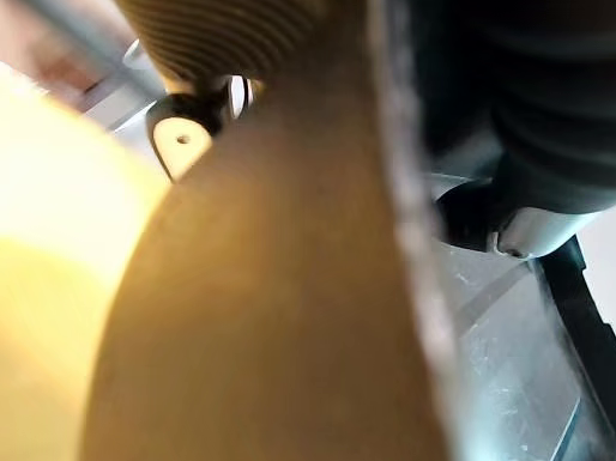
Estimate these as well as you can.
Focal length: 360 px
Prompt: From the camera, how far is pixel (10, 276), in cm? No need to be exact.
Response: Pixel (10, 276) sits about 13 centimeters away.

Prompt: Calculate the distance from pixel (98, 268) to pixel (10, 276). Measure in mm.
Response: They're about 60 millimeters apart.

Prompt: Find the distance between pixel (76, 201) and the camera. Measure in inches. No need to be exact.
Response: Around 8 inches.

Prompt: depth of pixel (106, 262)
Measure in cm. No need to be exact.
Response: About 20 centimeters.

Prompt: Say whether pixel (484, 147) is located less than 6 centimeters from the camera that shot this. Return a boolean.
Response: False

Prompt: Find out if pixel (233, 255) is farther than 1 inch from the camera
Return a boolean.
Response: True

